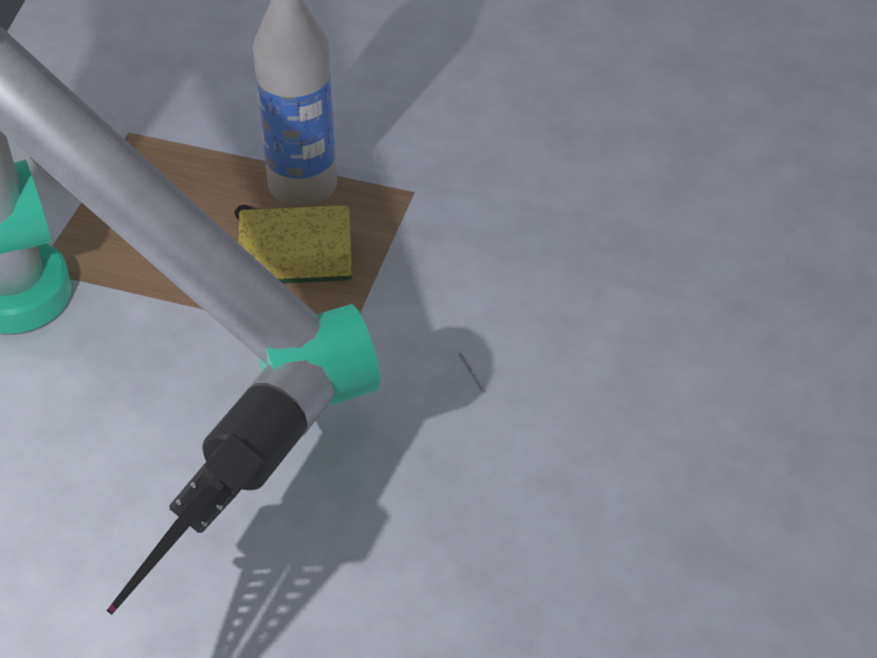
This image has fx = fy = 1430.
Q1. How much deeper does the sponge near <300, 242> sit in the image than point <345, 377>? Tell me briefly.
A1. Close to 0.7 ft.

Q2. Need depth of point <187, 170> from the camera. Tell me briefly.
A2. 5.2 ft from the camera.

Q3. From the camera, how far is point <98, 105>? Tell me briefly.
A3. About 5.5 ft from the camera.

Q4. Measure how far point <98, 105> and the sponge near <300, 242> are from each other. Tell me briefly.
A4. Just about 1.2 ft.

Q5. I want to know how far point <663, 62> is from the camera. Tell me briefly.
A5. Around 5.7 ft.

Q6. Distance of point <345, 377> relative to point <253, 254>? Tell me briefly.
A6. Close to 0.8 ft.

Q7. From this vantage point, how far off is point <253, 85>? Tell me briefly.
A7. Close to 5.5 ft.

